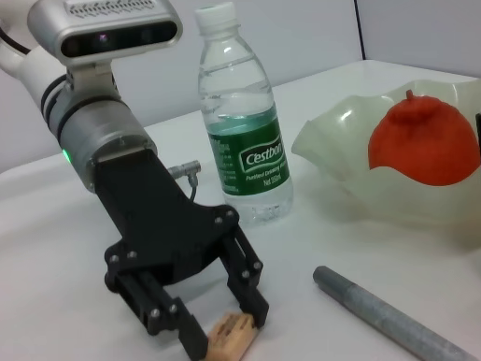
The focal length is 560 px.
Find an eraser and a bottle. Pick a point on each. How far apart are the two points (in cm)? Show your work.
Eraser: pixel (234, 332), depth ~ 32.1 cm
Bottle: pixel (234, 87), depth ~ 43.5 cm
Difference in the image plane ~ 14.9 cm
Depth difference = 43.5 - 32.1 = 11.4 cm
Distance = sqrt(difference in the image plane**2 + depth difference**2) = sqrt(14.9**2 + 11.4**2) = 18.8 cm
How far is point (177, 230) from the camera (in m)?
0.334
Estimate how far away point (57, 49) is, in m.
0.331
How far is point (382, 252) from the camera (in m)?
0.389
